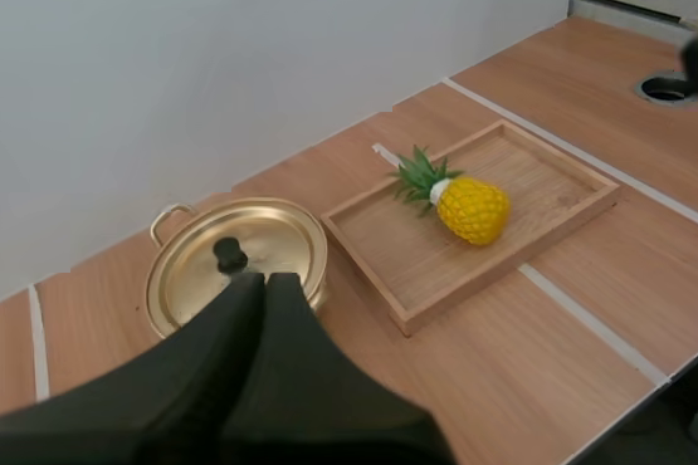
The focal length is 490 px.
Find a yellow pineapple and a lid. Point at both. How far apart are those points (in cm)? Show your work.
Yellow pineapple: at (472, 206), depth ~ 44.6 cm
Lid: at (265, 235), depth ~ 46.0 cm
Gap across the image ~ 19.2 cm
Depth gap = 46.0 - 44.6 = 1.4 cm
Straight-line distance = sqrt(gap across the image**2 + depth gap**2) = sqrt(19.2**2 + 1.4**2) = 19.3 cm
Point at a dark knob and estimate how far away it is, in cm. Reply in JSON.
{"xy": [232, 259], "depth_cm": 41.5}
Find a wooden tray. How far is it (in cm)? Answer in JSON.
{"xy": [419, 265], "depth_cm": 47.3}
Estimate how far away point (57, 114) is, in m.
0.49
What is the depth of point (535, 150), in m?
0.55
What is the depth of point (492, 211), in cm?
44.0
